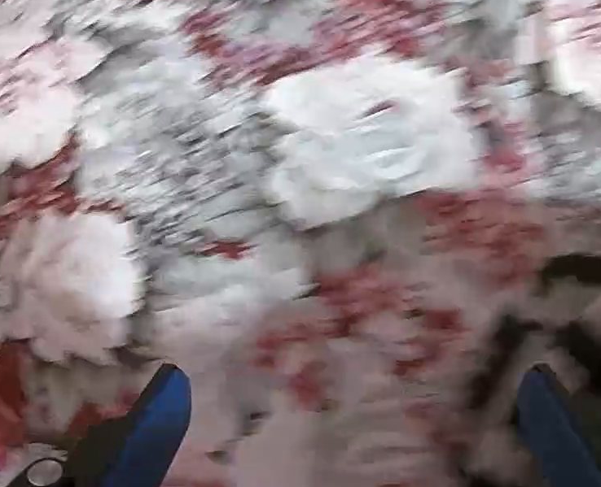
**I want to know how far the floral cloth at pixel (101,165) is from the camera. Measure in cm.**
22.8

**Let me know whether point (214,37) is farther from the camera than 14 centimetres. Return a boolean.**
True

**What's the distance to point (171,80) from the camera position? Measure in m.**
0.233

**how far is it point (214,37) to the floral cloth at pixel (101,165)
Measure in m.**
0.085

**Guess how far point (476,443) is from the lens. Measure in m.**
0.175

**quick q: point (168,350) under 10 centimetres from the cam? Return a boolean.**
False

